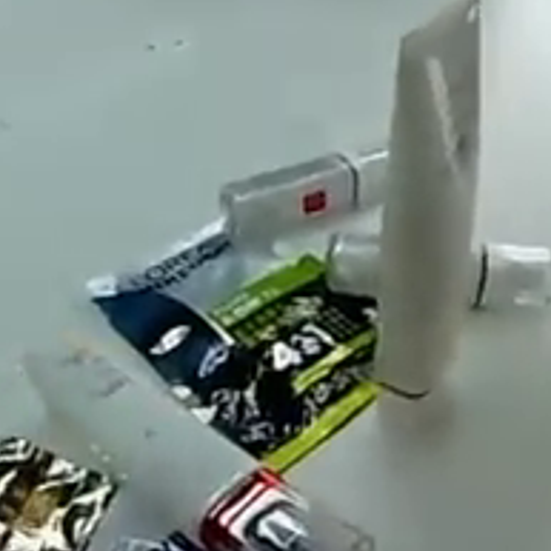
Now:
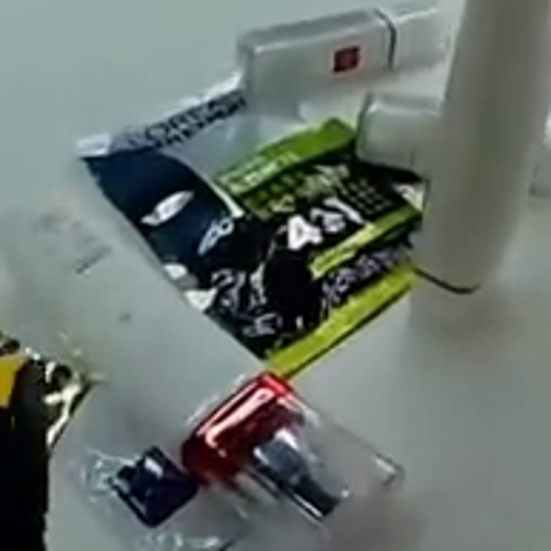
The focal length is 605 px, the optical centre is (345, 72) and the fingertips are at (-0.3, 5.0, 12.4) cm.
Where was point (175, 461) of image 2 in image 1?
[194, 540]
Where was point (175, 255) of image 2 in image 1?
[180, 379]
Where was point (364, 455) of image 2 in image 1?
[338, 527]
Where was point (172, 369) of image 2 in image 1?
[186, 470]
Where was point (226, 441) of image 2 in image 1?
[232, 521]
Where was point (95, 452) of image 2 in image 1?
[127, 538]
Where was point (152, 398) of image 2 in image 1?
[172, 494]
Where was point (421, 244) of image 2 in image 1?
[379, 358]
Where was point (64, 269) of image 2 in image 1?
[91, 396]
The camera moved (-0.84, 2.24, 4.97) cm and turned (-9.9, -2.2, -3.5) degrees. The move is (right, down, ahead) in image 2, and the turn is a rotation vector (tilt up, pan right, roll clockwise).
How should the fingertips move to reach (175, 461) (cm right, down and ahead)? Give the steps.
Same point in image 1: (194, 540)
Lens distortion: too large to triangulate
Estimated depth ≈ 14.0 cm
Right of the camera ≈ -4.8 cm
Down from the camera ≈ 11.0 cm
From the fingertips = (right, down, depth) - fingertips = (-4.8, 11.0, 14.0) - (-0.3, 5.0, 12.4) = (-4.5, 6.0, 1.6) cm
Between the fingers? no
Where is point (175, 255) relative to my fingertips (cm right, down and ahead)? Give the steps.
Same point in image 1: (180, 379)
Lens distortion: too large to triangulate
Estimated depth ≈ 22.8 cm
Right of the camera ≈ -6.8 cm
Down from the camera ≈ 7.3 cm
From the fingertips = (right, down, depth) - fingertips = (-6.8, 7.3, 22.8) - (-0.3, 5.0, 12.4) = (-6.5, 2.3, 10.4) cm
Between the fingers? no
